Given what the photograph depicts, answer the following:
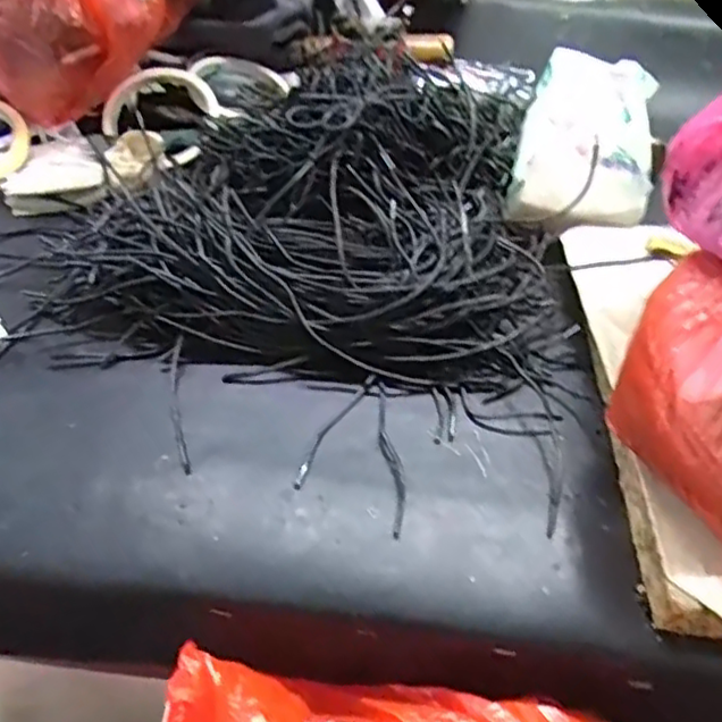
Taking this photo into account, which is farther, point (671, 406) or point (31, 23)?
point (31, 23)

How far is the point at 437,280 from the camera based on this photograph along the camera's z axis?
444mm

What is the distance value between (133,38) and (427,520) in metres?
0.418

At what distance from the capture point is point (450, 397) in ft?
1.437

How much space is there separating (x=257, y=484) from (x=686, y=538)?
0.211 meters

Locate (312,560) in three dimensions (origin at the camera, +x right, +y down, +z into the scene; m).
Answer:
(-0.023, 0.095, 0.353)

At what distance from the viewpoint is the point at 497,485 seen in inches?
15.59

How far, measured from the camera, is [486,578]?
353 mm

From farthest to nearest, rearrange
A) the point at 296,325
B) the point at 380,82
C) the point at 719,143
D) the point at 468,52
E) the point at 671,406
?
the point at 468,52 → the point at 380,82 → the point at 296,325 → the point at 719,143 → the point at 671,406

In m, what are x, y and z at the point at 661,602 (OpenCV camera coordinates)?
(0.137, 0.110, 0.338)

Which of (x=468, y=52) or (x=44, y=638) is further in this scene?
(x=468, y=52)

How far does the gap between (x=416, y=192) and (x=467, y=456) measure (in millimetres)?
185

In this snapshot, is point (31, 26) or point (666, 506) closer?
point (666, 506)

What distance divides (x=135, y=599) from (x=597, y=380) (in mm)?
291

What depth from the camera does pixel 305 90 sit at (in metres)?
0.515

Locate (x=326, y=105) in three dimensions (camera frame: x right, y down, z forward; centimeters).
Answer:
(-2.3, -17.2, 49.8)

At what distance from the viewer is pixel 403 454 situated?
0.404 metres

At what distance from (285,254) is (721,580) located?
0.298 metres

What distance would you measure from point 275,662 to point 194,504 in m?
0.088

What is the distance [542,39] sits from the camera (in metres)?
0.738

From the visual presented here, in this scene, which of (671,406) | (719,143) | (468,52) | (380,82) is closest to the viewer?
(671,406)

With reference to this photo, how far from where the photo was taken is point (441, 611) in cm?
34.2

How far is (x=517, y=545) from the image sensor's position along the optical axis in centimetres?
36.8
